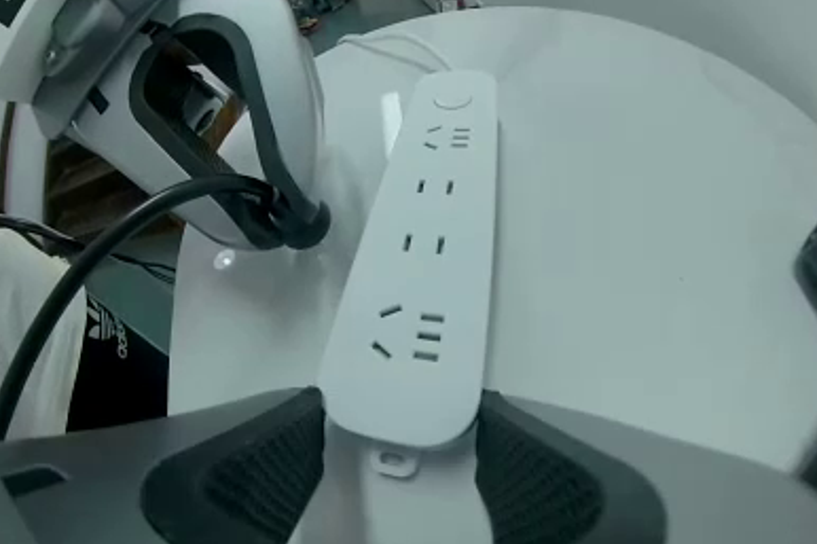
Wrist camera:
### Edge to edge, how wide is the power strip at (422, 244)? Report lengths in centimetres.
4.8cm.

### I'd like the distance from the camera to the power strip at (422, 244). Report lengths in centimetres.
11.4cm.

